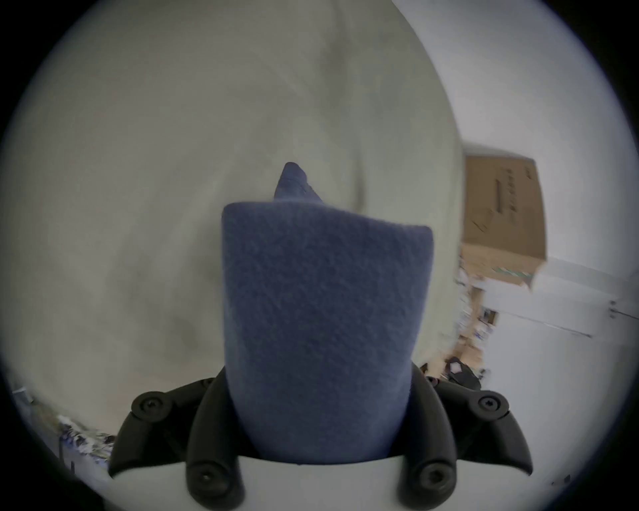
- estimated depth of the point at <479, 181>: 0.769 meters
